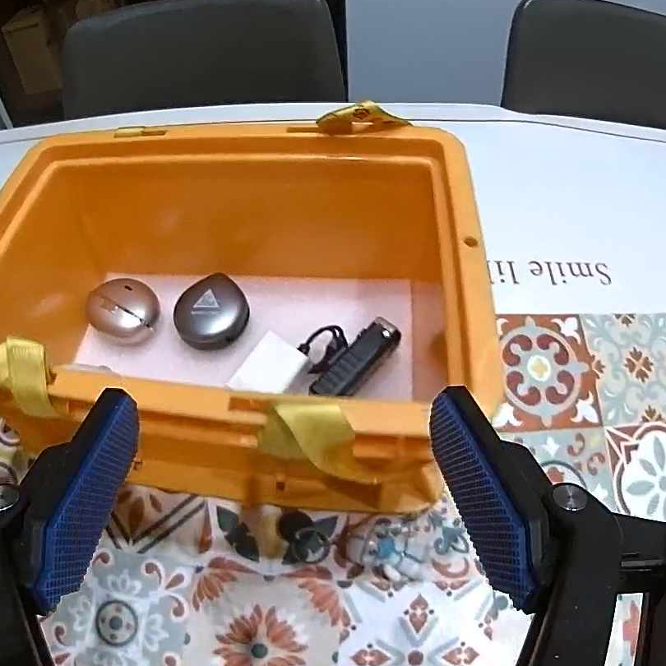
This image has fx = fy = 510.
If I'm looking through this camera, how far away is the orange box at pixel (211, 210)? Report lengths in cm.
35.1cm
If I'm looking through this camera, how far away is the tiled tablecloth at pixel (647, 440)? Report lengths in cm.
28.6cm
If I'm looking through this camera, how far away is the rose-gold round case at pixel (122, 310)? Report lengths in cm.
36.1cm
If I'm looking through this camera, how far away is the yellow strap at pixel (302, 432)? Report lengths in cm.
17.4cm
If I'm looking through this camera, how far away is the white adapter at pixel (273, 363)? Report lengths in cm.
31.4cm
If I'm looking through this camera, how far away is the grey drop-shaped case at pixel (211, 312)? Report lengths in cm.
35.4cm
